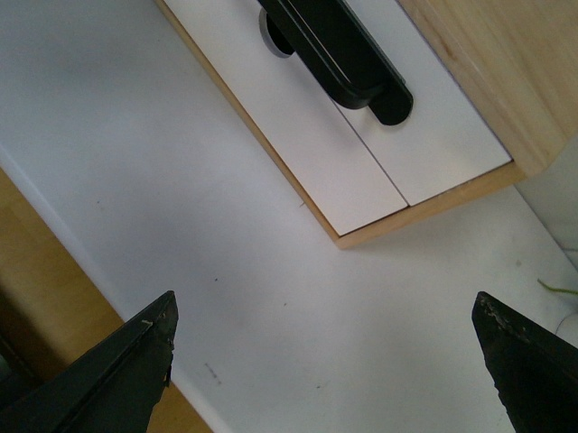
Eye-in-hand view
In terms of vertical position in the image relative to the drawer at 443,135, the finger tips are further down.
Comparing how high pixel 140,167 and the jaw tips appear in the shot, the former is higher.
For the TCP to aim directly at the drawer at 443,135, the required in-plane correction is 0.08 meters right and 0.01 meters up.
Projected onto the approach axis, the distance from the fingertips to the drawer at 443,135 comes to 0.13 meters.
